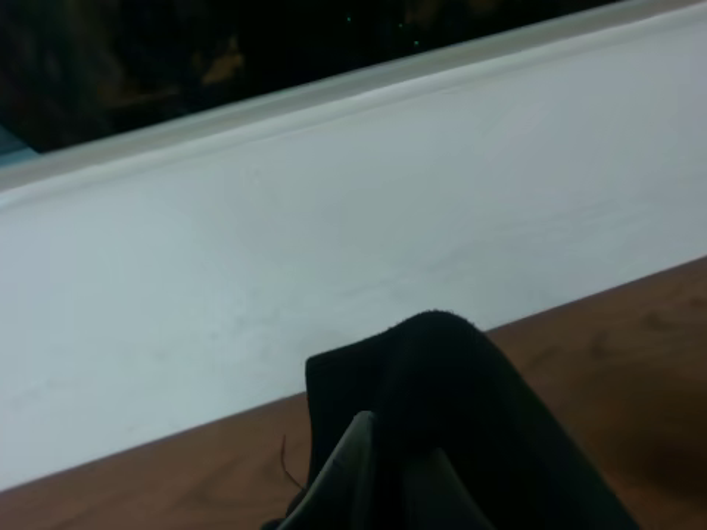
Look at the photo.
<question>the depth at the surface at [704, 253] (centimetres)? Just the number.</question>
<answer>69.1</answer>
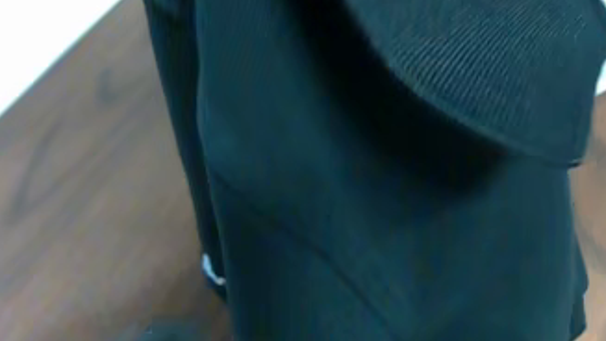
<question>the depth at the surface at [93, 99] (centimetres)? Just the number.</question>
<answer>62.1</answer>
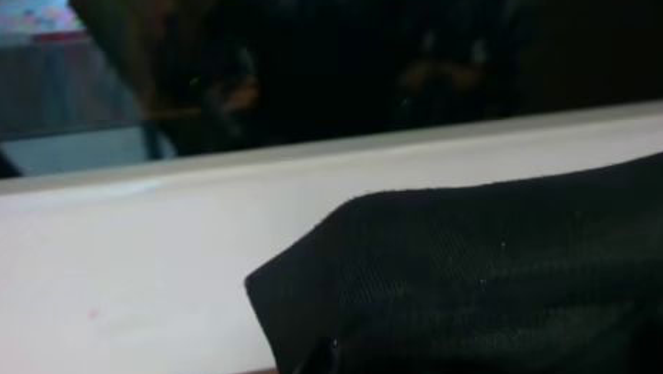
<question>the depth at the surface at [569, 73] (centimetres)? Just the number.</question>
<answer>74.6</answer>
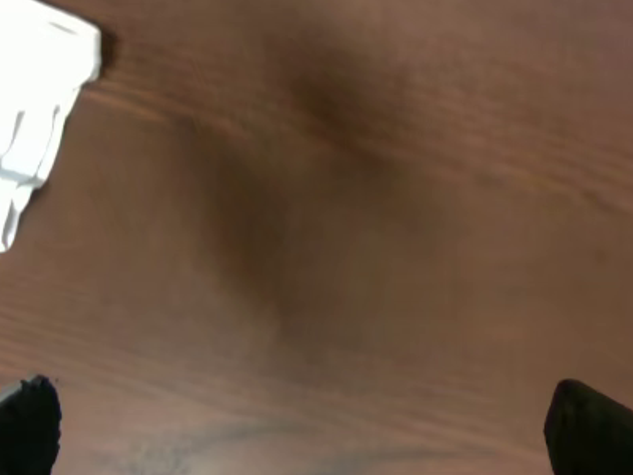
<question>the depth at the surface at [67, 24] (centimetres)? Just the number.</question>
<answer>32.1</answer>
